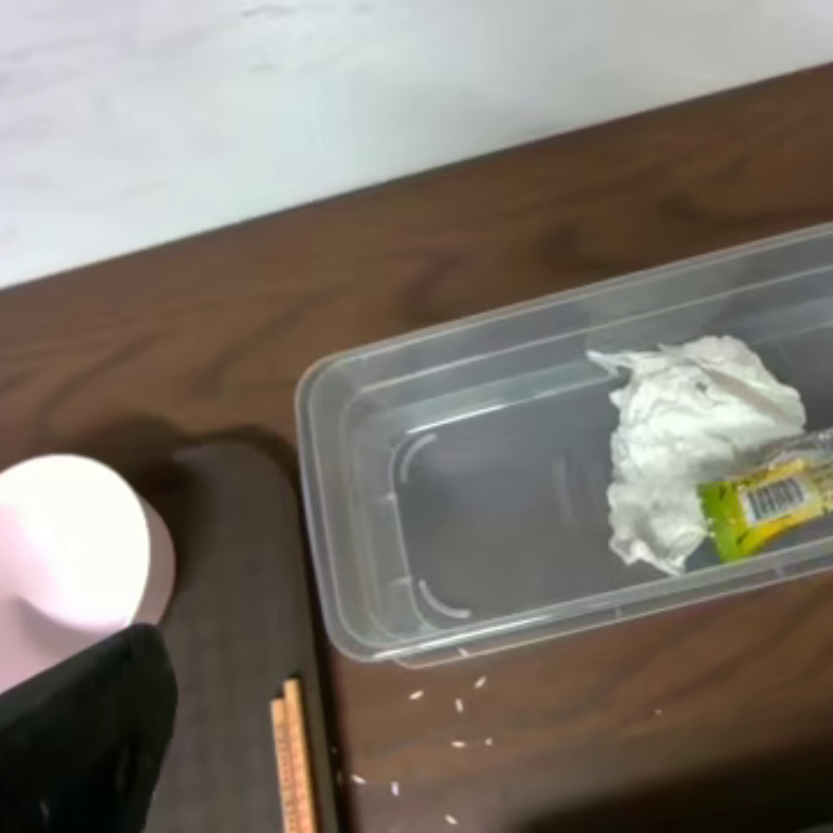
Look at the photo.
Gripper yanks the white tissue sideways, camera view: which way does it go, left or right?

Left.

Swiping the white tissue toward the gripper: right or left, from the camera's view?

Left.

